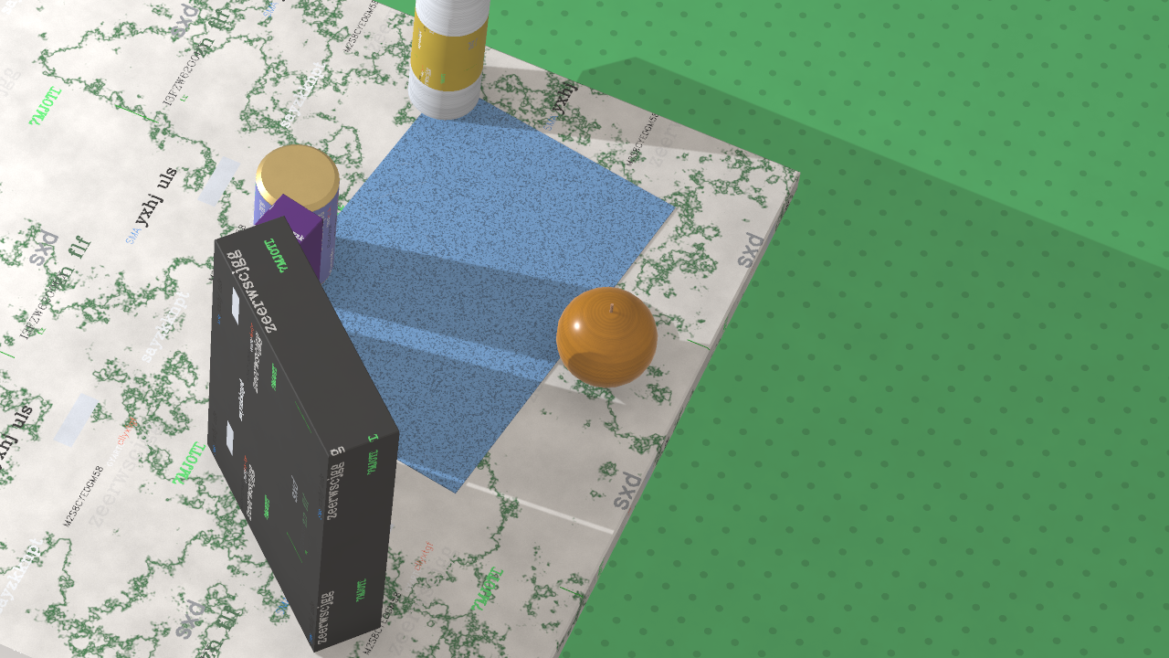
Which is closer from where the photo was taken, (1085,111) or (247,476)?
(247,476)

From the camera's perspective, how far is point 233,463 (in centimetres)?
370.9

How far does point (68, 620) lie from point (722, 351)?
139.0cm

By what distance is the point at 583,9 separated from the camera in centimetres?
516.4

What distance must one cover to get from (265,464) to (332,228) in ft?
0.870

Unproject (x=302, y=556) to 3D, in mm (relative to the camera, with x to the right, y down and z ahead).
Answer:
(-212, 171, 3603)

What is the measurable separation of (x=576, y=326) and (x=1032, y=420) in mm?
1238

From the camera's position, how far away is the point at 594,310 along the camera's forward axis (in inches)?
148.80

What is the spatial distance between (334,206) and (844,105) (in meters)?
1.432

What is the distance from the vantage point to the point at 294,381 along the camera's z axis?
136.51 inches

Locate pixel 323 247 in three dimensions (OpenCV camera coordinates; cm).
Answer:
(-20.8, -6.5, 380.9)

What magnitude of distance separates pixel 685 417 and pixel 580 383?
106.5 centimetres

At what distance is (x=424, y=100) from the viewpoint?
394.5 centimetres

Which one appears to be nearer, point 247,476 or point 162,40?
point 247,476

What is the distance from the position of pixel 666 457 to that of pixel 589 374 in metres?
1.081

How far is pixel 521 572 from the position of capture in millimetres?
3728

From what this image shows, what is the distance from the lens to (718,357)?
4931 mm

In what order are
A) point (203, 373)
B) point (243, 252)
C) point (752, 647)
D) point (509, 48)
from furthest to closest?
1. point (509, 48)
2. point (752, 647)
3. point (203, 373)
4. point (243, 252)

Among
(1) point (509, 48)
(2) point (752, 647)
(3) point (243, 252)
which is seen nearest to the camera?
(3) point (243, 252)

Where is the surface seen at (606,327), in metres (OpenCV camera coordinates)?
(0.018, -0.001, 3.772)

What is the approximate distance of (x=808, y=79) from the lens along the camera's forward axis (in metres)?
5.137

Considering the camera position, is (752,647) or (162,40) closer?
(162,40)

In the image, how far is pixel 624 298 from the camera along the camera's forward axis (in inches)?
149.22
